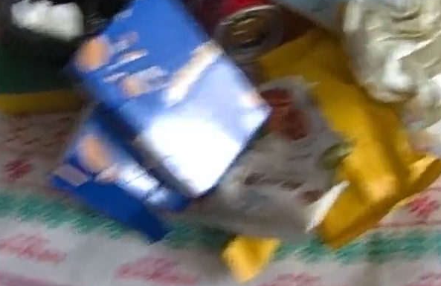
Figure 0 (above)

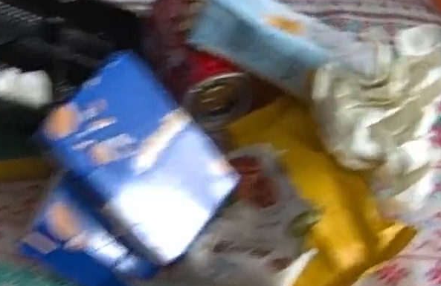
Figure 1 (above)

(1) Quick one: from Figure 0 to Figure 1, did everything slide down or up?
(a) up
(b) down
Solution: (b)
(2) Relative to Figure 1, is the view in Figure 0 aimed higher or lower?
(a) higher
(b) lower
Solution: (b)
